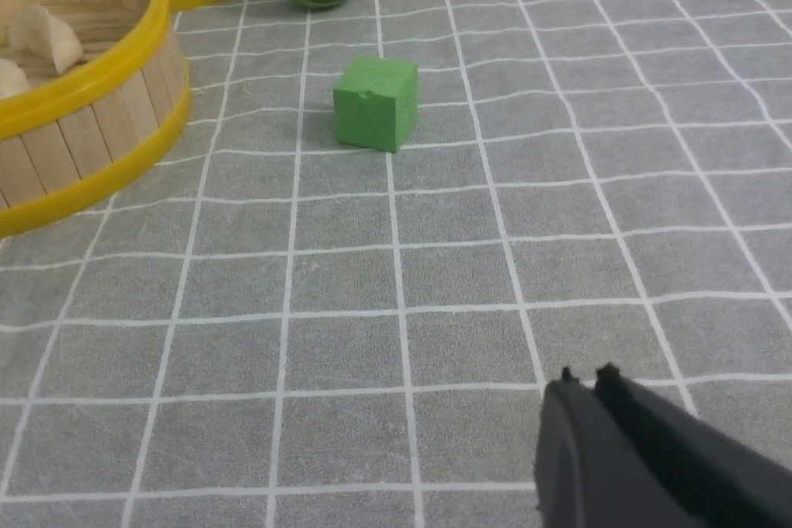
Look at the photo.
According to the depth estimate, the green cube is 358 mm from the camera.
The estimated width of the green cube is 46 mm.
